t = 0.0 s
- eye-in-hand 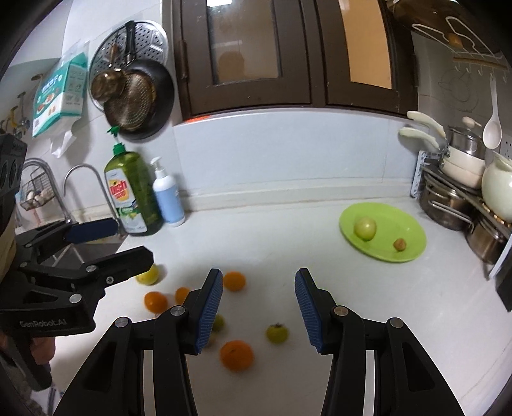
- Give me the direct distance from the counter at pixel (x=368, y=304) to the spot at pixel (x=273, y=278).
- ~17 cm
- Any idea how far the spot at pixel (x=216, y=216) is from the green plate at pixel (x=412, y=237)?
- ~50 cm
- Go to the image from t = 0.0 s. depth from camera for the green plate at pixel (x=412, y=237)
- ~36 cm
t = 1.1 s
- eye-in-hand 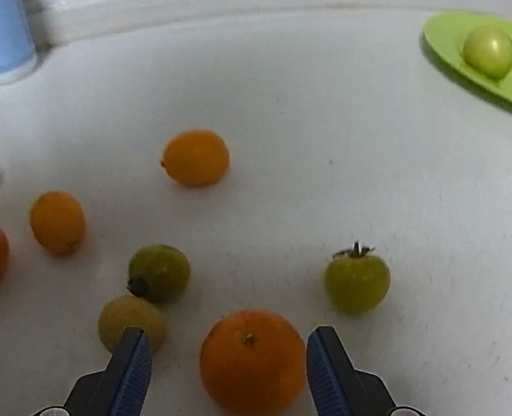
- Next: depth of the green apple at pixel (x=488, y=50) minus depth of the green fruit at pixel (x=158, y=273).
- ~13 cm
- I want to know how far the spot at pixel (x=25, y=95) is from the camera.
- ~35 cm
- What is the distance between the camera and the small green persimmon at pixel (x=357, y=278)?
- ~18 cm
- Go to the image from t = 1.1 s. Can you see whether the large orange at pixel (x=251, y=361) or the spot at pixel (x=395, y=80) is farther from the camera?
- the spot at pixel (x=395, y=80)
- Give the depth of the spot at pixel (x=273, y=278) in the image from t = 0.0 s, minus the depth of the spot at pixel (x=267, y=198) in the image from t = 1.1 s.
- 9 cm
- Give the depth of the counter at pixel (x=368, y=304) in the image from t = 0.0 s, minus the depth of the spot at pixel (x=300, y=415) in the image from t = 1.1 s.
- 10 cm
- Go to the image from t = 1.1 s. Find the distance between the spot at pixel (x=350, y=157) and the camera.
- ~27 cm
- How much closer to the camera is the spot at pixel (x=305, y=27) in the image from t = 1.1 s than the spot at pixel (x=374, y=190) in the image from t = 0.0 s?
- 10 cm
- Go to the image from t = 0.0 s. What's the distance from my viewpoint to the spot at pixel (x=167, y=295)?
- ~31 cm
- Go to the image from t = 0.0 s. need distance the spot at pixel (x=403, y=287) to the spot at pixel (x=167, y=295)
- ~42 cm
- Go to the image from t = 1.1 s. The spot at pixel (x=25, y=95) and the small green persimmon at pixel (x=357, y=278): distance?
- ~35 cm
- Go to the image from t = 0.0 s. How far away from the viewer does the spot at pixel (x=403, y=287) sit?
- ~27 cm
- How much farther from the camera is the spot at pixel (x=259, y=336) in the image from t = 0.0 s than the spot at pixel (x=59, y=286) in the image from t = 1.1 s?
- 4 cm
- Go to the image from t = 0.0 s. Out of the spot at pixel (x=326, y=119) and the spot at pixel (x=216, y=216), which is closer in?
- the spot at pixel (x=326, y=119)
